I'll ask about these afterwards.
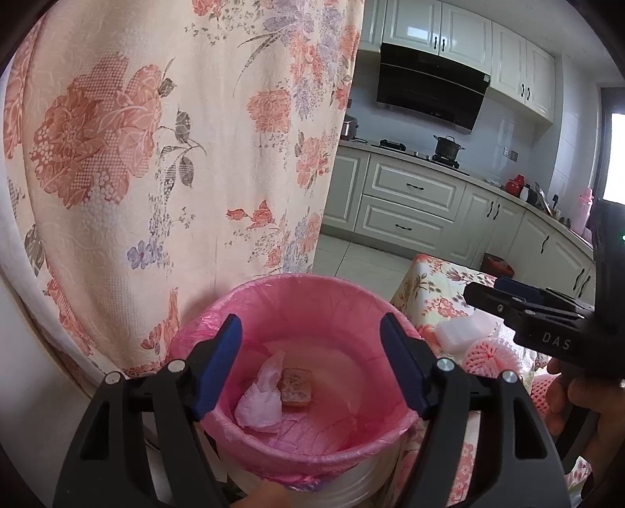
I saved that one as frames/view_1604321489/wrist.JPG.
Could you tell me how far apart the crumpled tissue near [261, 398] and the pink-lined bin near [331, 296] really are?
They're about 18.0 centimeters apart.
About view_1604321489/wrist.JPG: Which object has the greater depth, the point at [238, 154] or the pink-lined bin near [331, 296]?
the pink-lined bin near [331, 296]
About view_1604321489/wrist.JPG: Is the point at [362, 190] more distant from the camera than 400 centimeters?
No
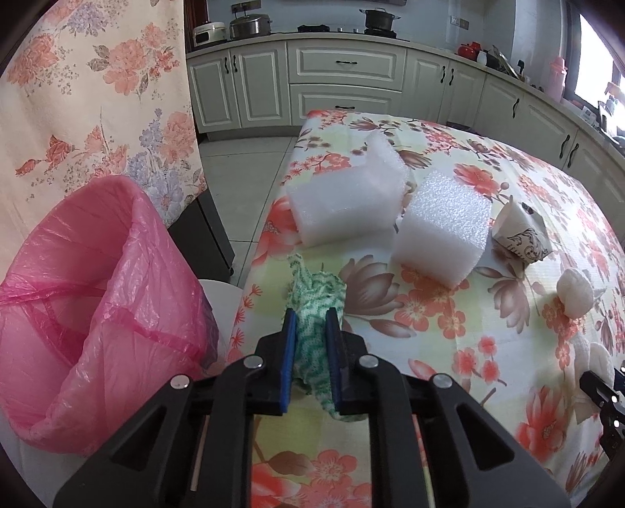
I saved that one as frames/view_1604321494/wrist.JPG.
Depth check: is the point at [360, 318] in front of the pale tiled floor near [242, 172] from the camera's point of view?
Yes
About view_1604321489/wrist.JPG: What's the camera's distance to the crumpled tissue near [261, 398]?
I'd say 29.7 centimeters.
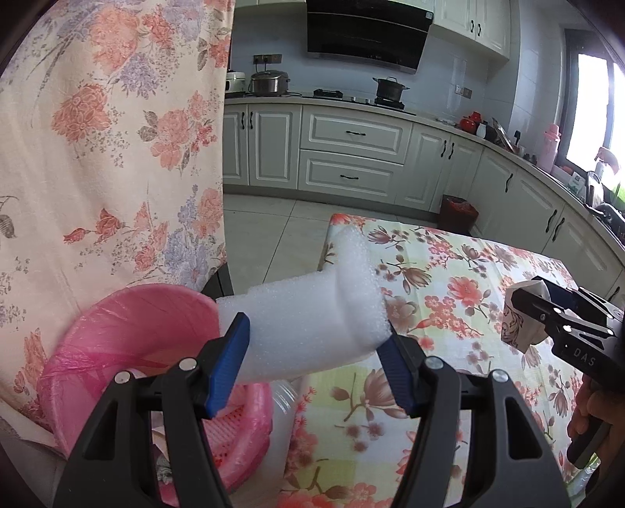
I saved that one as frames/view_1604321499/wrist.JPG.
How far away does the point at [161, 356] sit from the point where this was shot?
I'd say 28.9 centimeters.
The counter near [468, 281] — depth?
Estimated at 37.8 centimeters.
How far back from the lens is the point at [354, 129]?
I'd say 141.8 centimeters.
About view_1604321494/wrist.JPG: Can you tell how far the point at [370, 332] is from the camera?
Estimated at 15.0 centimeters.
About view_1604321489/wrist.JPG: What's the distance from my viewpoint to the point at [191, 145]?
Maybe 19.3 centimeters.
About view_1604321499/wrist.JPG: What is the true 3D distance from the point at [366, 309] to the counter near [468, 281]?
About 39.2 centimeters apart.
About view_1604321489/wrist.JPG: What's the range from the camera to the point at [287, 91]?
Estimated at 27.1 centimeters.
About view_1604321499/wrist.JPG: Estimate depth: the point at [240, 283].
The depth is 116.2 centimeters.
